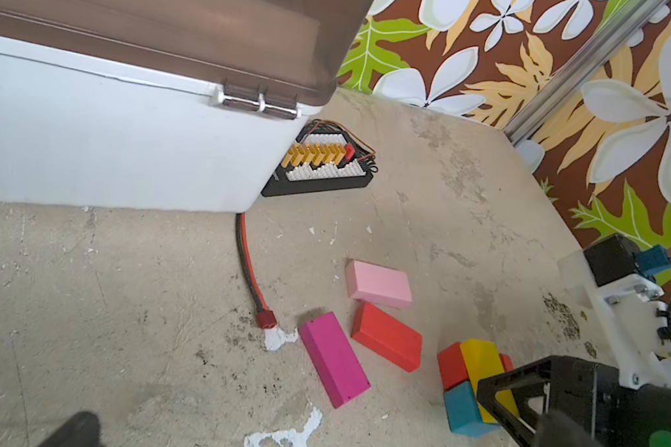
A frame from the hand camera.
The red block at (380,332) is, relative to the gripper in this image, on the right.
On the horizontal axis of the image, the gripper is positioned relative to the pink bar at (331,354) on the left.
